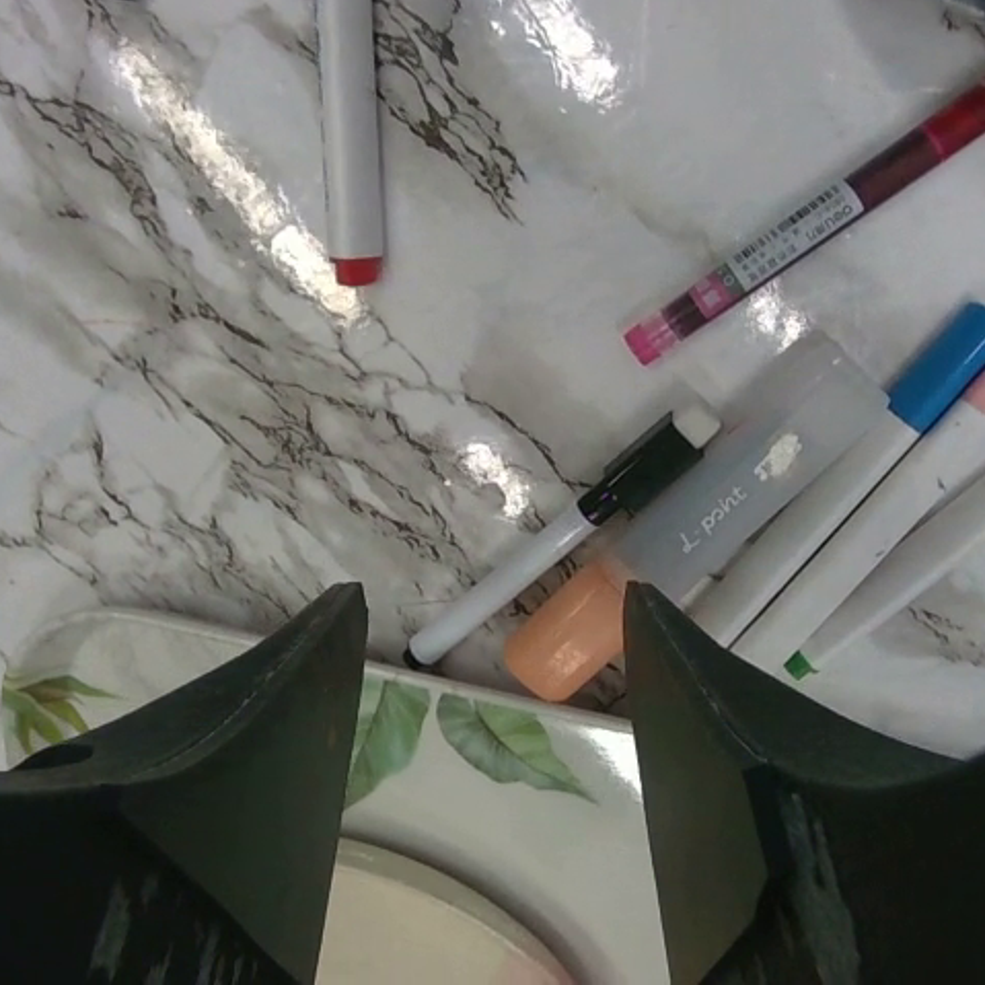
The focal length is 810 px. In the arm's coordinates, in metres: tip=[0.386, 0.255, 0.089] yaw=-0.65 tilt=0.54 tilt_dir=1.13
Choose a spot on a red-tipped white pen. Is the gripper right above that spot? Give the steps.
Red-tipped white pen: pixel (348, 85)
Going straight down, the gripper lands at: (535, 478)
Offset right in the image ~ -0.041 m
Offset up in the image ~ 0.095 m
Image right, in the arm's axes = (cos(yaw), sin(yaw)) = (cos(-0.65), sin(-0.65)) = (0.796, -0.605)
Image up, in the arm's axes = (-sin(yaw), cos(yaw)) = (0.605, 0.796)
Move = offset right * image right + offset up * image up = -0.041 * (0.796, -0.605) + 0.095 * (0.605, 0.796) = (0.025, 0.100) m
Goal = tip + move = (0.386, 0.255) + (0.025, 0.100) = (0.411, 0.355) m
Distance to move = sqrt(0.025**2 + 0.100**2) = 0.103 m
Lined up (within 0.02 m)? 0.103 >= 0.02, so no
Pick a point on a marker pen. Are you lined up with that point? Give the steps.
Marker pen: pixel (965, 441)
Going straight down, the gripper lands at: (535, 478)
Offset right in the image ~ 0.101 m
Offset up in the image ~ 0.017 m
Image right, in the arm's axes = (cos(yaw), sin(yaw)) = (cos(-0.65), sin(-0.65)) = (0.796, -0.605)
Image up, in the arm's axes = (-sin(yaw), cos(yaw)) = (0.605, 0.796)
Move = offset right * image right + offset up * image up = 0.101 * (0.796, -0.605) + 0.017 * (0.605, 0.796) = (0.091, -0.048) m
Goal = tip + move = (0.386, 0.255) + (0.091, -0.048) = (0.477, 0.207) m
Distance to move = sqrt(0.091**2 + (-0.048)**2) = 0.103 m
Lined up (within 0.02 m)? 0.103 >= 0.02, so no
